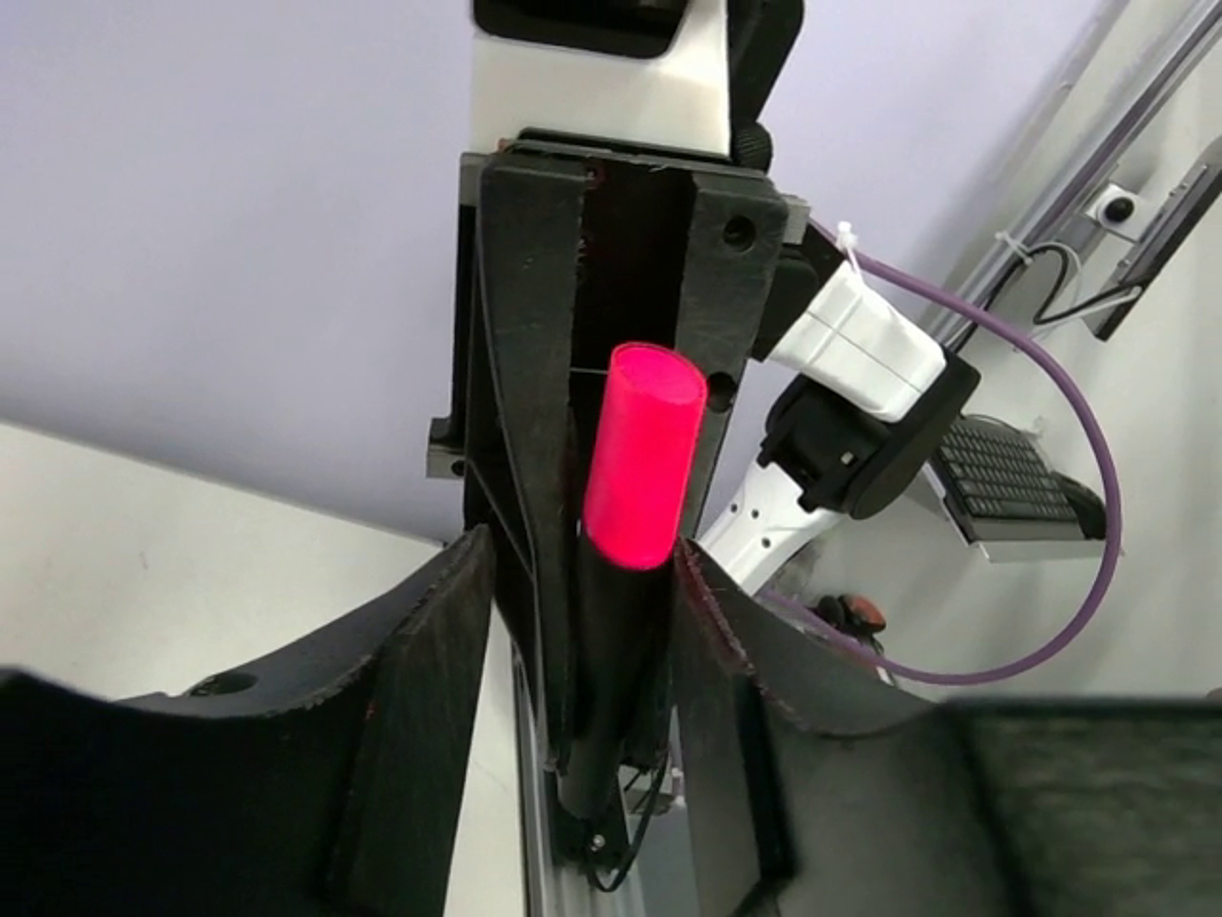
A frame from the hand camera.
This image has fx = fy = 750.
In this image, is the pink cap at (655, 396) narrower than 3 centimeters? yep
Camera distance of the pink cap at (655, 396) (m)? Estimated at 0.116 meters.
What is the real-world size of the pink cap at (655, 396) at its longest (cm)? About 3.8 centimeters, I think.
